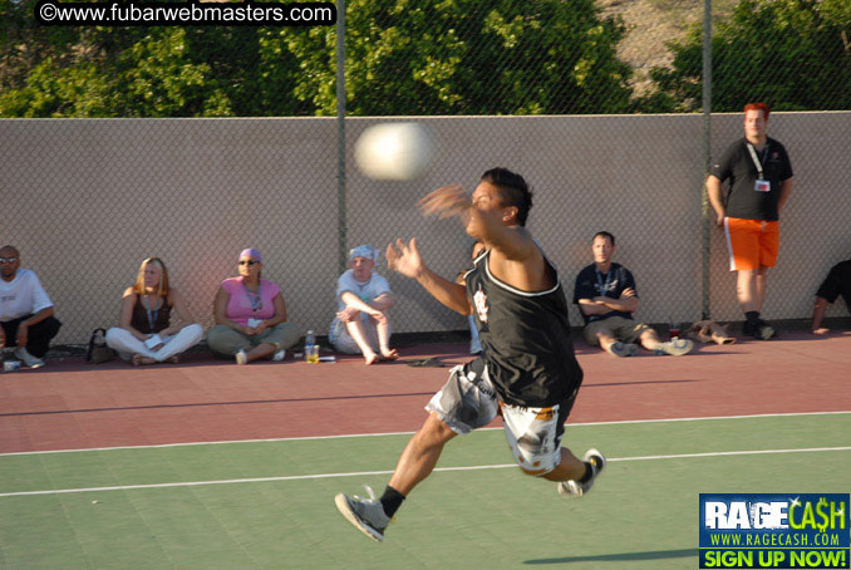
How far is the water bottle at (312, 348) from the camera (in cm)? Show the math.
Edge pixels: (311, 329), (311, 363)
True span: about 35.4 cm
Span in the image = 363 - 329 = 34 px
Focal length: about 1200 px
Distance from the camera = focal length * true span / span in the image = 1200 * 35.4 / 34 = 1249.4 cm
